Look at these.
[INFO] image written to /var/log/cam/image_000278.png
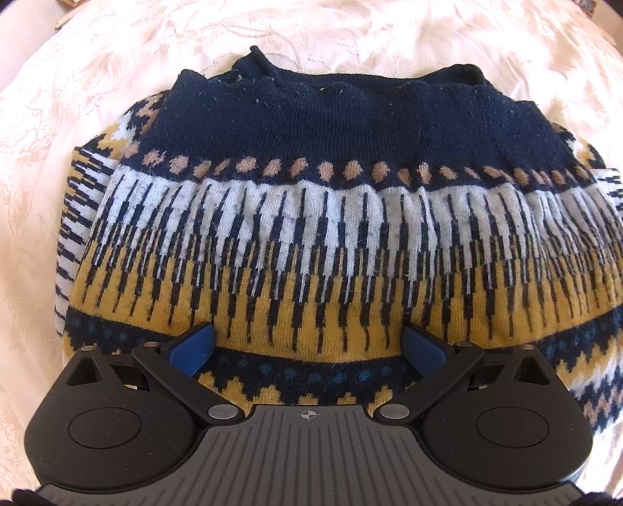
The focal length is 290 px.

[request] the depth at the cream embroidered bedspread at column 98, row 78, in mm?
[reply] ~200 millimeters.
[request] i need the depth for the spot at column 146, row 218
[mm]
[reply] ~146 millimeters.
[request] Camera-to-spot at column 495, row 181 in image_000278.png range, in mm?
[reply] ~142 millimeters.
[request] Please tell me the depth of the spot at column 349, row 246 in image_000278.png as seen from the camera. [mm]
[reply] ~135 millimeters.
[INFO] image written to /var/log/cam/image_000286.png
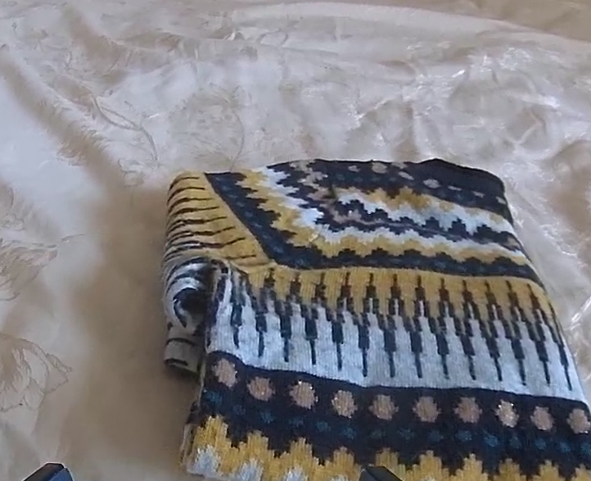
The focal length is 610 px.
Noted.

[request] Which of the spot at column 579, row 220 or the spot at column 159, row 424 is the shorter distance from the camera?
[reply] The spot at column 159, row 424.
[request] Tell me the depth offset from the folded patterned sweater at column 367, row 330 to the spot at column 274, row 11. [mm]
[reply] ~614 millimeters.
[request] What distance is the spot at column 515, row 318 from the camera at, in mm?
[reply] ~291 millimeters.
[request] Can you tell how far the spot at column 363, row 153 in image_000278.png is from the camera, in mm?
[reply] ~152 millimeters.
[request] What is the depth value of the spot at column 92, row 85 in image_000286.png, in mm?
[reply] ~564 millimeters.
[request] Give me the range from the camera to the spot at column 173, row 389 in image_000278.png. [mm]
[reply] ~68 millimeters.
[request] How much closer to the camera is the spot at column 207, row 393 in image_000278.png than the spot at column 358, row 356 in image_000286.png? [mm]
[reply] 194 millimeters.
